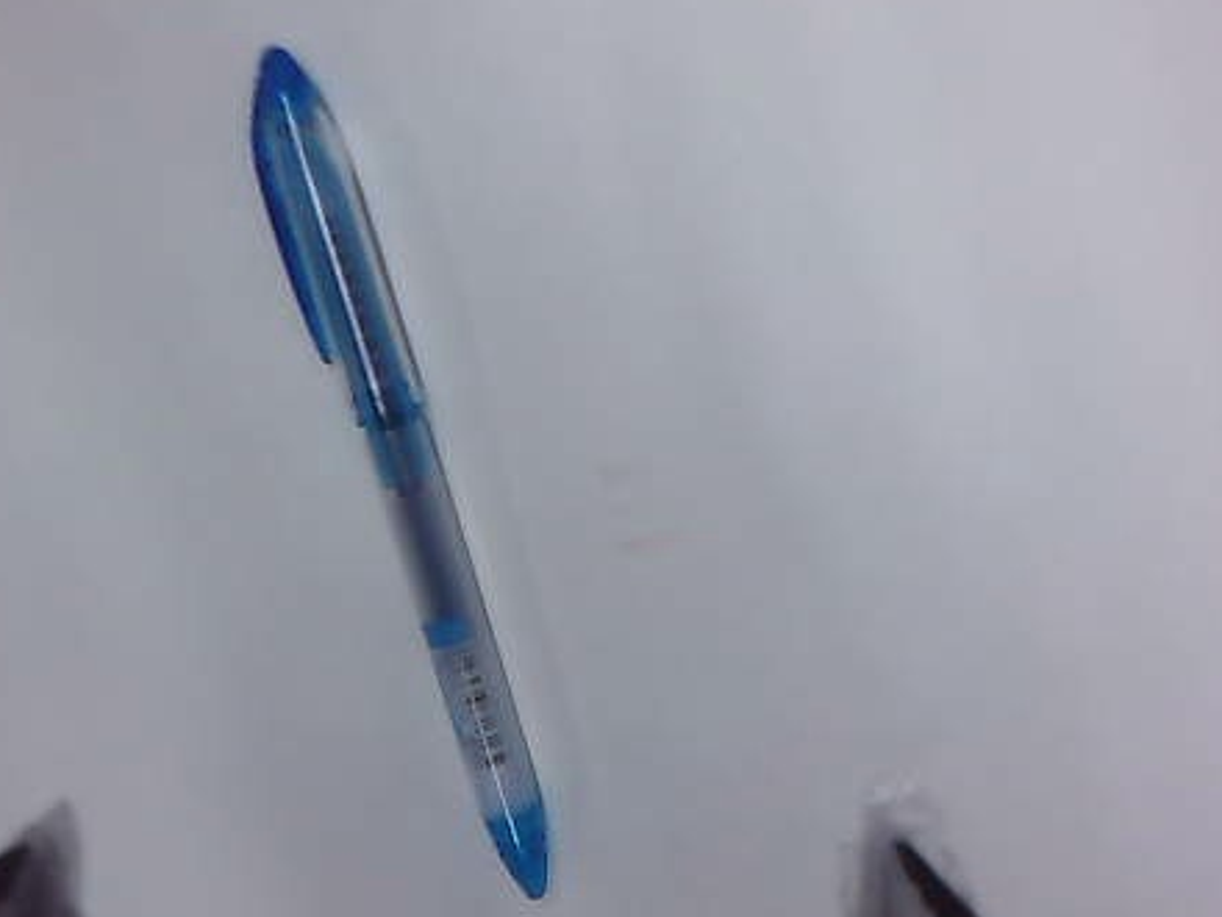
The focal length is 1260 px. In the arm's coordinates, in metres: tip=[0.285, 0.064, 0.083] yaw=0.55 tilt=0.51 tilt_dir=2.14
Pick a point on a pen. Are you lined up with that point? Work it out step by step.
Pen: at (401, 462)
Spot straight below the gripper: (524, 536)
Error right in the image ≈ -0.021 m
Error up in the image ≈ 0.013 m
Image right, in the arm's axes = (cos(yaw), sin(yaw)) = (cos(0.55), sin(0.55)) = (0.853, 0.523)
Image up, in the arm's axes = (-sin(yaw), cos(yaw)) = (-0.523, 0.853)
Move = error right × image right + error up × image up = -0.021 × (0.853, 0.523) + 0.013 × (-0.523, 0.853) = (-0.025, 0.000) m
Target = tip + move = (0.285, 0.064) + (-0.025, 0.000) = (0.260, 0.064) m
Length of the move = √((-0.025)² + 0.000²) = 0.025 m
Lined up (within 0.02 m)? 0.025 ≥ 0.02, so no
